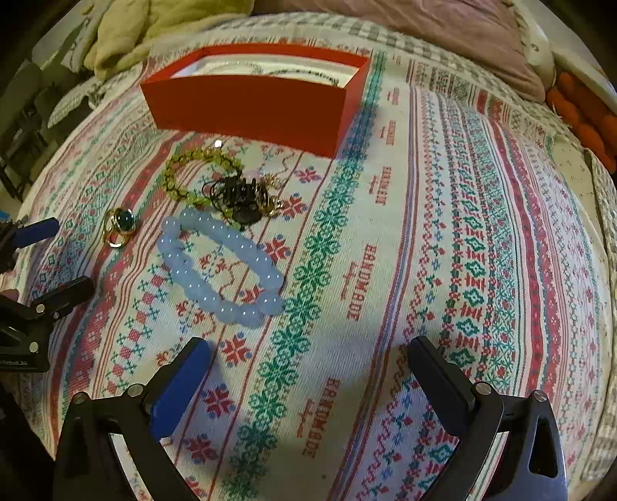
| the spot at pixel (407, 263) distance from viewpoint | 0.121 meters |
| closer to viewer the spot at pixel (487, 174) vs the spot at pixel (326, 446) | the spot at pixel (326, 446) |
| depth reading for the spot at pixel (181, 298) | 0.113 meters |
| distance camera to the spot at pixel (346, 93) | 0.105 meters |
